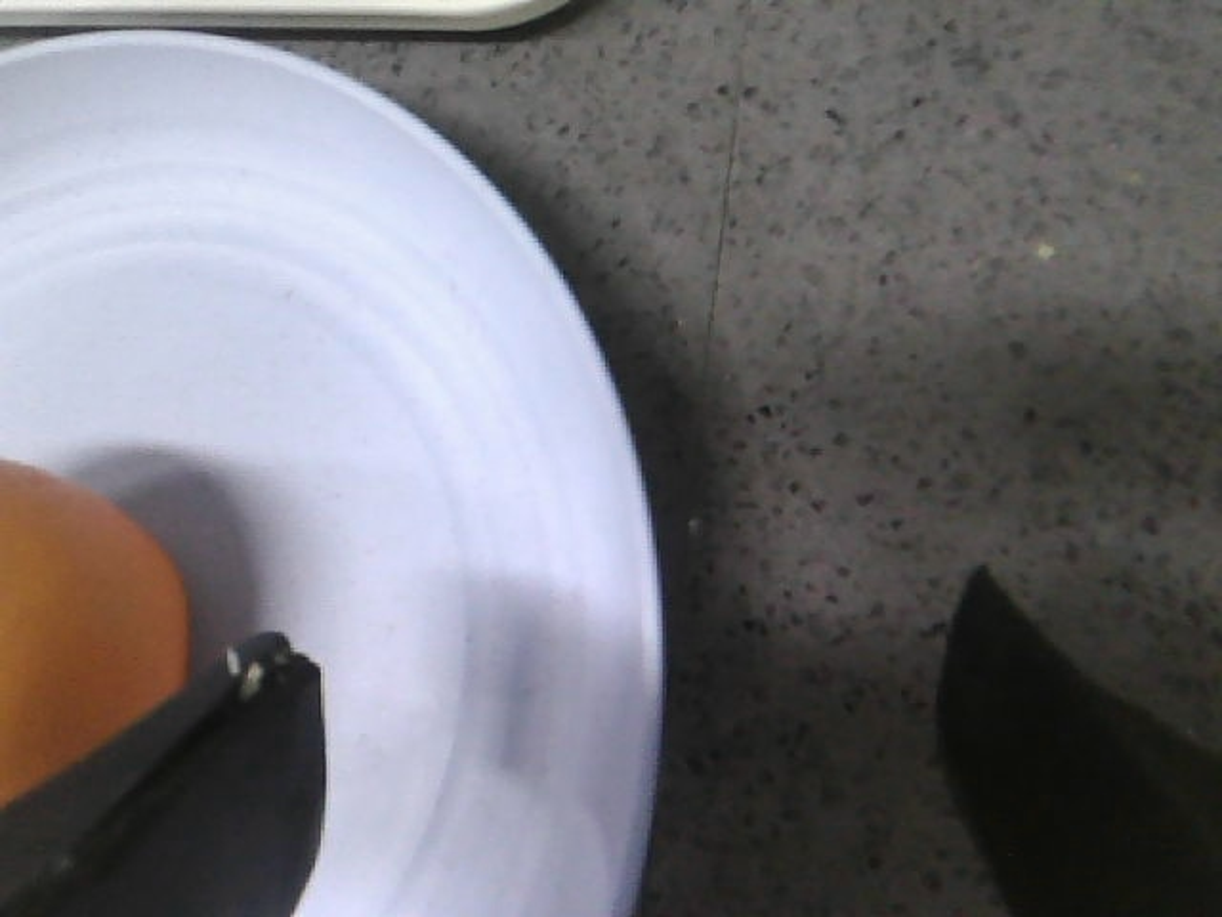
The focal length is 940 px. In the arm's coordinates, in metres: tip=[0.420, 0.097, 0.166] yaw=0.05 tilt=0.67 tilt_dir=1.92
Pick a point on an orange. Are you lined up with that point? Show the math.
Orange: pixel (90, 591)
Going straight down, the gripper lands at: (654, 694)
Offset right in the picture ≈ -0.081 m
Offset up in the picture ≈ 0.017 m
Picture right, in the arm's axes = (cos(yaw), sin(yaw)) = (cos(0.05), sin(0.05)) = (0.999, 0.050)
Picture up, in the arm's axes = (-sin(yaw), cos(yaw)) = (-0.050, 0.999)
Move = offset right * picture right + offset up * picture up = -0.081 * (0.999, 0.050) + 0.017 * (-0.050, 0.999) = (-0.082, 0.013) m
Target = tip + move = (0.420, 0.097) + (-0.082, 0.013) = (0.338, 0.110) m
Length of the move = sqrt((-0.082)^2 + 0.013^2) = 0.083 m
Lined up (within 0.02 m)? 0.083 >= 0.02, so no
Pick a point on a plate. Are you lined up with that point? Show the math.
Plate: pixel (287, 333)
Going straight down, the gripper lands at: (654, 694)
Offset right in the picture ≈ -0.075 m
Offset up in the picture ≈ 0.071 m
Picture right, in the arm's axes = (cos(yaw), sin(yaw)) = (cos(0.05), sin(0.05)) = (0.999, 0.050)
Picture up, in the arm's axes = (-sin(yaw), cos(yaw)) = (-0.050, 0.999)
Move = offset right * picture right + offset up * picture up = -0.075 * (0.999, 0.050) + 0.071 * (-0.050, 0.999) = (-0.078, 0.067) m
Target = tip + move = (0.420, 0.097) + (-0.078, 0.067) = (0.342, 0.164) m
Length of the move = sqrt((-0.078)^2 + 0.067^2) = 0.103 m
Lined up (within 0.02 m)? 0.103 >= 0.02, so no
